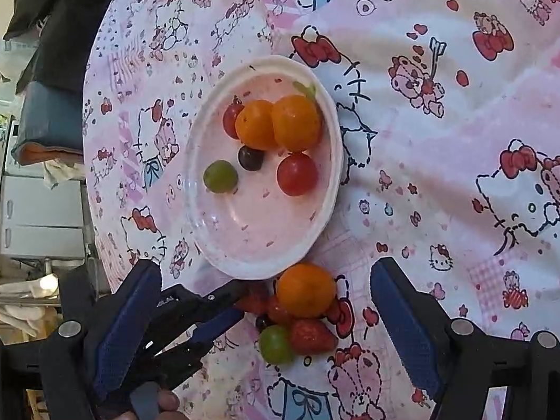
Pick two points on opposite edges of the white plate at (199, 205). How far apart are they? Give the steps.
Real span: about 19.5 cm
Edges: (263, 55), (263, 278)
Span in pixels = 278 - 55 = 223 px
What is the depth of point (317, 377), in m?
0.210
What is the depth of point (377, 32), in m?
0.205
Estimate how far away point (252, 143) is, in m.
0.277
